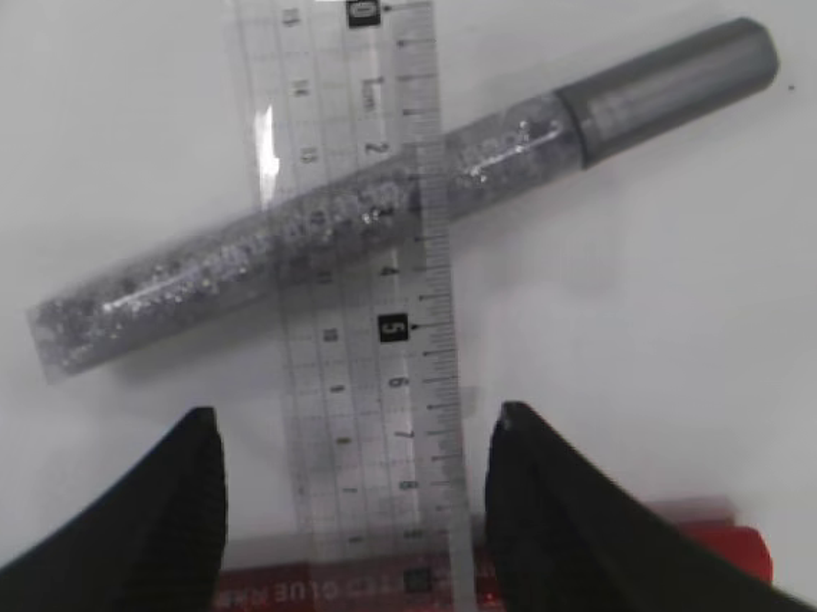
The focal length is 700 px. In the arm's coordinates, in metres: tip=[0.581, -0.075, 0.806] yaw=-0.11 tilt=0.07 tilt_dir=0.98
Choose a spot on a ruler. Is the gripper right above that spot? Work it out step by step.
Ruler: pixel (339, 52)
Going straight down, the gripper lands at: (354, 425)
Error right in the picture ≈ -0.002 m
Error up in the picture ≈ 0.060 m
Picture right, in the arm's axes = (cos(yaw), sin(yaw)) = (cos(-0.11), sin(-0.11)) = (0.994, -0.110)
Picture up, in the arm's axes = (-sin(yaw), cos(yaw)) = (0.110, 0.994)
Move = error right * picture right + error up * picture up = -0.002 * (0.994, -0.110) + 0.060 * (0.110, 0.994) = (0.005, 0.060) m
Goal = tip + move = (0.581, -0.075) + (0.005, 0.060) = (0.586, -0.015) m
Length of the move = sqrt(0.005^2 + 0.060^2) = 0.060 m
Lined up (within 0.02 m)? 0.060 >= 0.02, so no
